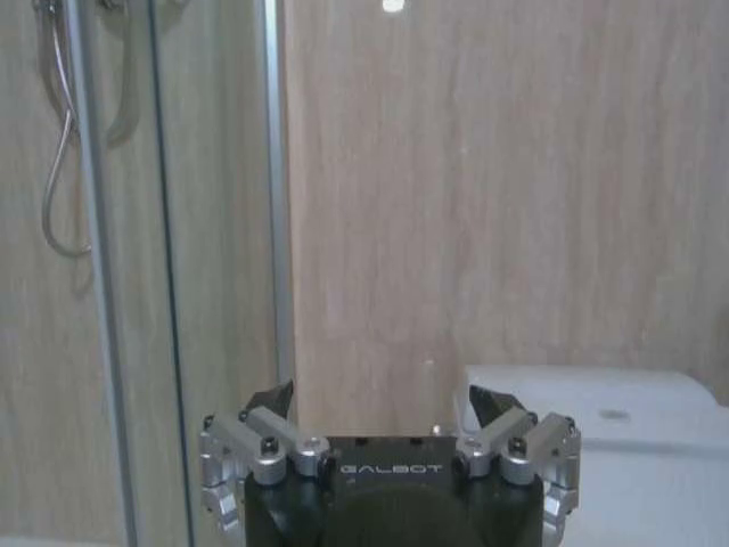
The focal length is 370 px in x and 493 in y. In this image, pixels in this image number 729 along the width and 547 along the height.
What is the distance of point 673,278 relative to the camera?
71.8cm

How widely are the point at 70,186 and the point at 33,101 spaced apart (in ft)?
0.491

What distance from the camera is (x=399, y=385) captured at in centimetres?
79.5

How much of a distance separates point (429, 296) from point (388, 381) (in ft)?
0.535

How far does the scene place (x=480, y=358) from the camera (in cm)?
77.4

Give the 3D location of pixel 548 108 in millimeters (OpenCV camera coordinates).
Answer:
(338, -246, 700)

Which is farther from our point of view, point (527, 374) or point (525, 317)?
point (525, 317)

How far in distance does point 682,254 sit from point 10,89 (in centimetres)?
140.4

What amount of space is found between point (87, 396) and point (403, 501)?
100.1 centimetres

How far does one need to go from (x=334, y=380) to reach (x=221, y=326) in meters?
0.261

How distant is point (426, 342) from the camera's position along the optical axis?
78.0 cm

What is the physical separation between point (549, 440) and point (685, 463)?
1.595 ft

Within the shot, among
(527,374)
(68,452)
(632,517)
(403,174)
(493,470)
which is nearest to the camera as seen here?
(493,470)

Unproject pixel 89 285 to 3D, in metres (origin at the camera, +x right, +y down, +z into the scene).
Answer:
(-0.626, 0.007, 0.814)

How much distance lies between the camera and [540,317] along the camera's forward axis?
752mm

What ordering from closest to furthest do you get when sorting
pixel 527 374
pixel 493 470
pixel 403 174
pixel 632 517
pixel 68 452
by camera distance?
pixel 493 470
pixel 632 517
pixel 527 374
pixel 403 174
pixel 68 452

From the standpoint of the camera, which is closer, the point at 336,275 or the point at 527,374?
the point at 527,374

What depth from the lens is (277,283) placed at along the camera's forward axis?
0.763 m

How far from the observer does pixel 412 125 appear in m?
0.729

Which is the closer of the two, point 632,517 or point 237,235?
point 632,517

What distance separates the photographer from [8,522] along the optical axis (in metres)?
0.901

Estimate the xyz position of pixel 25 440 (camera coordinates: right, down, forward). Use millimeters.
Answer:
(-823, 284, 875)

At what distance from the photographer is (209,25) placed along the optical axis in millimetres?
699
